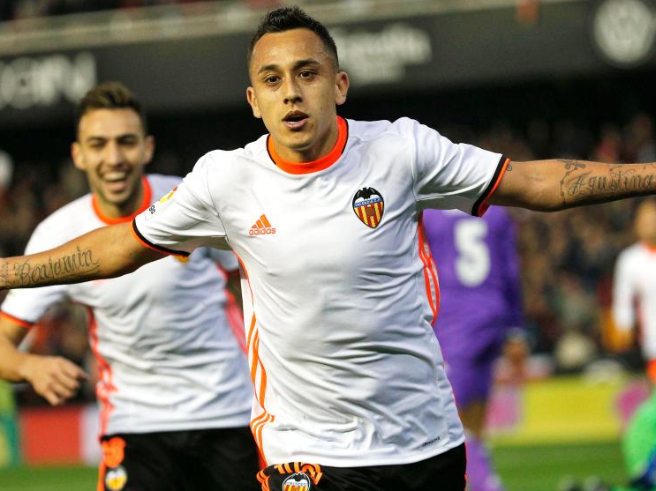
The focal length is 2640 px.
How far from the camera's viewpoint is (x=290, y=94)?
8.51 m

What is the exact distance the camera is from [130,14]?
142ft

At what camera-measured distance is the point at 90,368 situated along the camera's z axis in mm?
37636

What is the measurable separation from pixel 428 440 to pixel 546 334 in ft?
87.1

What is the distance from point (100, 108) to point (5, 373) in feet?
5.33

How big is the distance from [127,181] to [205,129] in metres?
39.4

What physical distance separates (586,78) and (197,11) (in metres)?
7.90

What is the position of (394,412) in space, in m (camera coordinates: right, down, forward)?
(0.22, 0.56, 8.82)

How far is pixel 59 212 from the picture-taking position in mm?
12324

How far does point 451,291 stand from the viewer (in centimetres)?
1681

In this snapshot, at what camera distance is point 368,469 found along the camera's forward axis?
8.76 metres

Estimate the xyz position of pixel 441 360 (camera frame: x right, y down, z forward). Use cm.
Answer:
(40, 41, 926)

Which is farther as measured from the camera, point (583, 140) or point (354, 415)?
point (583, 140)

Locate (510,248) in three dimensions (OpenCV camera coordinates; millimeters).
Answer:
(1185, 17, 17090)

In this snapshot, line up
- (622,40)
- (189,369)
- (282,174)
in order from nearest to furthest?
(282,174), (189,369), (622,40)

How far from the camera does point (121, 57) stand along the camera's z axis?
43.3m

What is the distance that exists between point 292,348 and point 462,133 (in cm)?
3866

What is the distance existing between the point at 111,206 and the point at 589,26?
89.5ft

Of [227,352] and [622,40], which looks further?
[622,40]

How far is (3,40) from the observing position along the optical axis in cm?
4361

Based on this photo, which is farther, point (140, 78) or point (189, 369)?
point (140, 78)

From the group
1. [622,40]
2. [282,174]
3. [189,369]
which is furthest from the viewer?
[622,40]

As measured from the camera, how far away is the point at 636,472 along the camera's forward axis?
17261 mm
